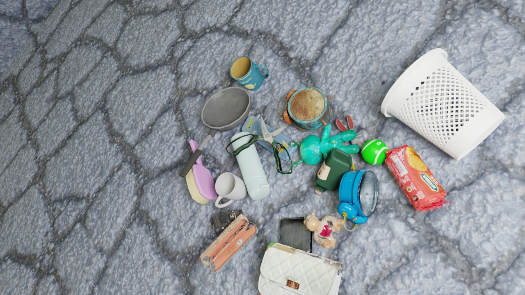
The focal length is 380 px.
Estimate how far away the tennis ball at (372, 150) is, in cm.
95.8
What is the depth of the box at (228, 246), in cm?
108.3
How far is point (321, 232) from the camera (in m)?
0.915
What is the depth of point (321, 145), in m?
0.989
